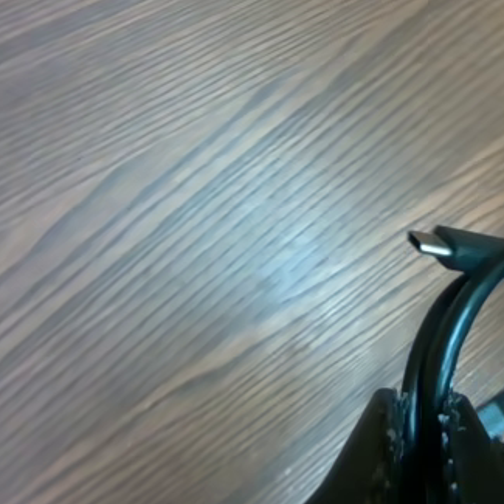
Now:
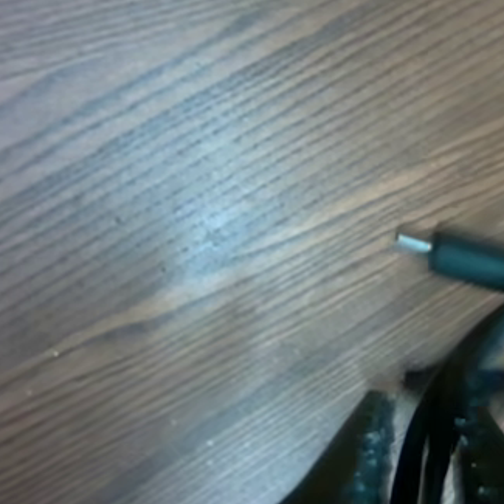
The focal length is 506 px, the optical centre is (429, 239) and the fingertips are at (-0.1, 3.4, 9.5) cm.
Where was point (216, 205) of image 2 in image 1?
[262, 257]
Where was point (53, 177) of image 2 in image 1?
[126, 256]
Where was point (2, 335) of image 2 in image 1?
[103, 396]
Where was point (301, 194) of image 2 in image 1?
[335, 234]
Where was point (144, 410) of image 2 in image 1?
[227, 447]
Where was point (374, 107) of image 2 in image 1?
[390, 144]
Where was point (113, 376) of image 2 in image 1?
[196, 420]
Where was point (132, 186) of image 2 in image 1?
[190, 253]
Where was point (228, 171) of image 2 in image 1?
[268, 225]
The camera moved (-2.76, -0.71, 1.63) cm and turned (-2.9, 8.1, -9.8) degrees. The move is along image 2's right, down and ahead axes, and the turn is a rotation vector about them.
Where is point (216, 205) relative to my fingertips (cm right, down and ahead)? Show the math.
Same point in image 1: (262, 257)
Lens distortion: small
Without the rotation = (262, 257) rotated by (2.9, -8.1, 9.8) degrees = (180, 195)
Shift in x = 180 - 216 = -36 px
Pixels from centre = 180 - 429 = -249 px
Depth = (focal length * move right - pixels from centre * move ahead) / shift = (506 * (-2.76) - (-249) * 1.63) / (-36) = (-1396.56 - (-405.87)) / (-36) = -990.69 / (-36) = 27.5 cm
Right of the camera = (x - centre x) * depth / focal length = (216 - 429) * 27.5 / 506 = -11.6 cm
Down from the camera = (y - centre y) * depth / focal length = (205 - 239) * 27.5 / 506 = -1.8 cm
Offset = (right, down, depth) - fingertips = (-11.6, -1.8, 27.5) - (-0.1, 3.4, 9.5) = (-11.5, -5.2, 18.0) cm
Between the fingers? no
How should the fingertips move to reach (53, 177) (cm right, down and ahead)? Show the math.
Same point in image 1: (126, 256)
Lens distortion: small
Without the rotation = (126, 256) rotated by (2.9, -8.1, 9.8) degrees = (23, 167)
Shift in x = 23 - 53 = -30 px
Pixels from centre = 23 - 429 = -406 px
Depth = (focal length * move right - pixels from centre * move ahead) / shift = (506 * (-2.76) - (-406) * 1.63) / (-30) = (-1396.56 - (-661.78)) / (-30) = -734.78 / (-30) = 24.5 cm
Right of the camera: about -18.5 cm
Down from the camera: about -3.1 cm
Offset = (right, down, depth) - fingertips = (-18.5, -3.1, 24.5) - (-0.1, 3.4, 9.5) = (-18.4, -6.5, 15.0) cm
Between the fingers? no
